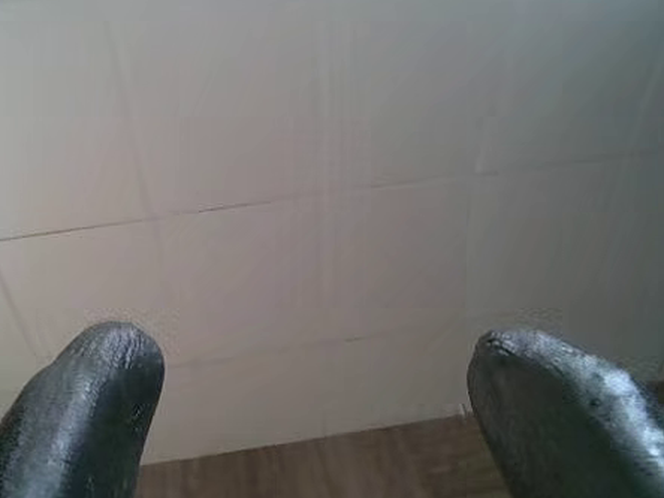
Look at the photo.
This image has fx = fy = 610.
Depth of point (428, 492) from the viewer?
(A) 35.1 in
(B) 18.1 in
A
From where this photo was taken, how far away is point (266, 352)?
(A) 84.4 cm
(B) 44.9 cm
A
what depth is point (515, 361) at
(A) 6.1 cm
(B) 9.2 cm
B
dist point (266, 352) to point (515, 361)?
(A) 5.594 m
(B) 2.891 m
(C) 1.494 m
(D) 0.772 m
D
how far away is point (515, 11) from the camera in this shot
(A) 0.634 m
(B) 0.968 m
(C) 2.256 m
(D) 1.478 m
A
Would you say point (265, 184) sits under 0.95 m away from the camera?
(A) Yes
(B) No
A
